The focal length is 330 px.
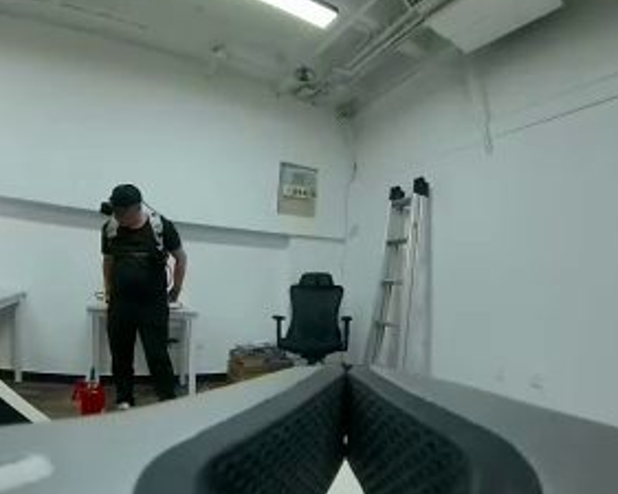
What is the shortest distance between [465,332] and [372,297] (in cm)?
96.6

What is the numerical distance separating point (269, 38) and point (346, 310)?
2606mm

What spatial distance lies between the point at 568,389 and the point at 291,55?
326.2 cm

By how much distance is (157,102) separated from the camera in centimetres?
255.7

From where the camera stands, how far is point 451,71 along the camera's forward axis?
7.586 feet

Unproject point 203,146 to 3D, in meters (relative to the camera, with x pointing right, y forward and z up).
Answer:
(-0.912, 2.747, 0.844)

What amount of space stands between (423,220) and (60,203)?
2.749m

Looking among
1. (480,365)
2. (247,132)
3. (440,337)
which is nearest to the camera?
(480,365)

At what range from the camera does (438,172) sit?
2.419m

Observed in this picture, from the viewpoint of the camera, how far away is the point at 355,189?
3.311 metres

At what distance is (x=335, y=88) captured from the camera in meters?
2.978

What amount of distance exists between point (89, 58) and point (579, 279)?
149.64 inches

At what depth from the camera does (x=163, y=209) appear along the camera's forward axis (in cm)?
261.3

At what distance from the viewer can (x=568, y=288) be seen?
5.131 ft

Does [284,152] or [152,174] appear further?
[284,152]

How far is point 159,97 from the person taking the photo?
2560 mm

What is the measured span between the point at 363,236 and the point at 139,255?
1979 millimetres

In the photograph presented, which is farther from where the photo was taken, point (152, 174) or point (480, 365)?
point (152, 174)

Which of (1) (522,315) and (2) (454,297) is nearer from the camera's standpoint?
(1) (522,315)

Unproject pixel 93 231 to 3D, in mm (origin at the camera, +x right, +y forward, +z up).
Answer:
(-1639, 2378, 86)

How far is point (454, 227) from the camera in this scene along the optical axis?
2279 millimetres

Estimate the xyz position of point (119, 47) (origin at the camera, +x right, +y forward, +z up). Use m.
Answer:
(-1.641, 2.383, 1.624)

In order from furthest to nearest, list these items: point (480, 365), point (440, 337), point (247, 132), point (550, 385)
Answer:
point (247, 132) > point (440, 337) > point (480, 365) > point (550, 385)
